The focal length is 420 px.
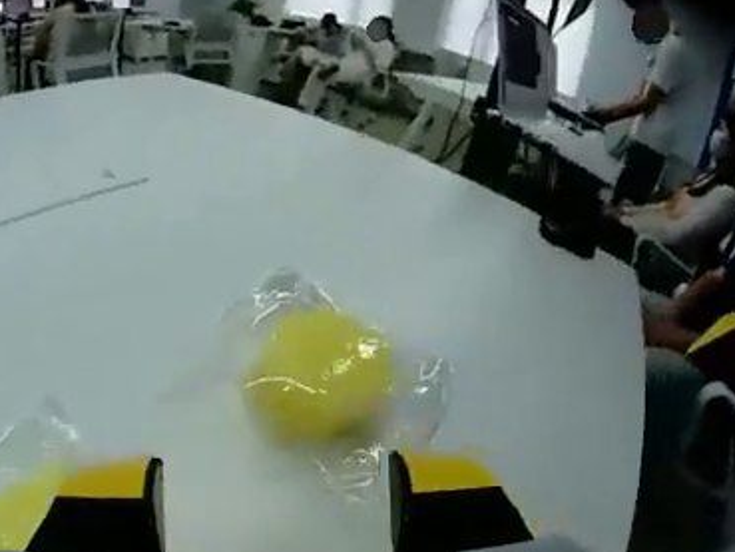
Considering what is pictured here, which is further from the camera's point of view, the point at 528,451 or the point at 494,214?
the point at 494,214

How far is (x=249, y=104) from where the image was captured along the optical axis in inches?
31.24

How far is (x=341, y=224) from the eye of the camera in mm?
449

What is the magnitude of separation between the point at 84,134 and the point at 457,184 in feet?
1.932

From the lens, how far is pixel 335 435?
23.3cm

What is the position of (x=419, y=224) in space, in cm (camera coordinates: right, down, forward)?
(6.2, -6.0, 49.8)

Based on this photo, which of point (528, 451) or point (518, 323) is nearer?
point (528, 451)

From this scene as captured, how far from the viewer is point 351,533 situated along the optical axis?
0.187 meters

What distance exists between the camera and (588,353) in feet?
1.230

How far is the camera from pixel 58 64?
72.26 inches

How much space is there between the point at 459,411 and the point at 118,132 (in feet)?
1.933

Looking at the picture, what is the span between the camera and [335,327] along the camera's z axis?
254 millimetres

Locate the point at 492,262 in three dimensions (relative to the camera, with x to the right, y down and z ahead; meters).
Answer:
(0.145, -0.015, 0.470)

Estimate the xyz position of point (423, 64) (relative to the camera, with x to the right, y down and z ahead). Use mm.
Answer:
(692, -2243, 4151)

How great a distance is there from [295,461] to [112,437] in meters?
0.101

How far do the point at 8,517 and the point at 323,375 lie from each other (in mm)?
170

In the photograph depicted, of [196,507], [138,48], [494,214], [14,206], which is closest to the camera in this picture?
[196,507]

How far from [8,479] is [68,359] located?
0.092 metres

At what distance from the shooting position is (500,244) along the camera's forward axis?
1.708 ft

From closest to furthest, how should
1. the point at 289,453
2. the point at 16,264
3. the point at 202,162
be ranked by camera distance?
1. the point at 289,453
2. the point at 16,264
3. the point at 202,162

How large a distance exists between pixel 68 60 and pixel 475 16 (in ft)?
12.879

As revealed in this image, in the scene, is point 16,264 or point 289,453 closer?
point 289,453

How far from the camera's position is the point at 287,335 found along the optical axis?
23.4cm
